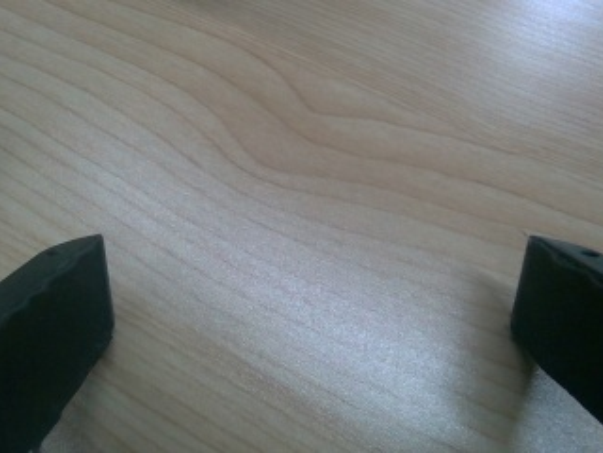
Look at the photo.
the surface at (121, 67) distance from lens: 5.2 inches
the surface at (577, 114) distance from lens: 5.1 inches
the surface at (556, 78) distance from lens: 5.4 inches
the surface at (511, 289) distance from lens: 4.2 inches
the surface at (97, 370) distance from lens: 3.6 inches
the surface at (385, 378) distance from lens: 3.8 inches
